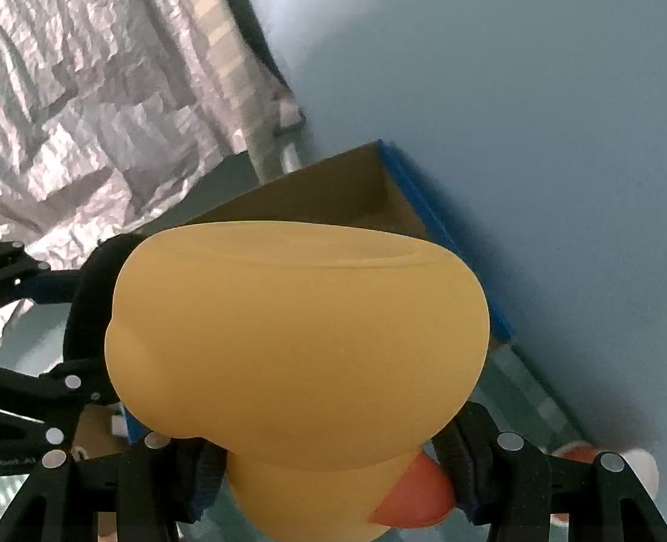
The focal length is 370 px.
is the spot at pixel (x=340, y=461) closer than 5.1 cm to the camera
no
Which one is closer up, the spot at pixel (x=478, y=431) or the spot at pixel (x=81, y=252)?
the spot at pixel (x=478, y=431)
Tell me the distance from the camera to the spot at pixel (x=117, y=480). Roughly is fine.
6 cm or so.
Guess how far the spot at pixel (x=401, y=502) is from the lens. Roughly is fine.
7 cm from the camera.
What depth would a depth sensor at the camera report for the spot at pixel (x=266, y=445)? Roughly is fine.
Somewhere near 7 cm.
Tell me the distance from the camera to the spot at pixel (x=371, y=287). Roughly is fine.
7 cm from the camera.
